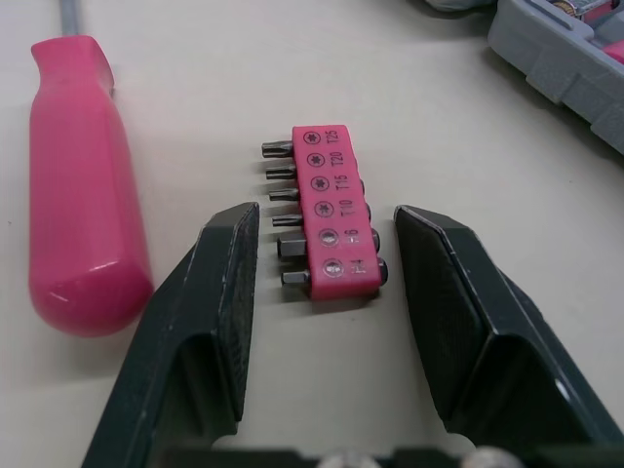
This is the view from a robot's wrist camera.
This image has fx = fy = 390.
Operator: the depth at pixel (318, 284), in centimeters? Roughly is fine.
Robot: approx. 9 cm
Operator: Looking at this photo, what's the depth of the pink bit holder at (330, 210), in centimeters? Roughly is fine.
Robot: approx. 10 cm
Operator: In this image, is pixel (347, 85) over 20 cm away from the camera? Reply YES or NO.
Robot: NO
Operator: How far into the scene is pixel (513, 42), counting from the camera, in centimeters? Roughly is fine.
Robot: approx. 13 cm
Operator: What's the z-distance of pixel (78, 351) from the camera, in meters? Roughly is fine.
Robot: approx. 0.08 m
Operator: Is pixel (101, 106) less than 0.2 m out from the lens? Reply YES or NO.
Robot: YES
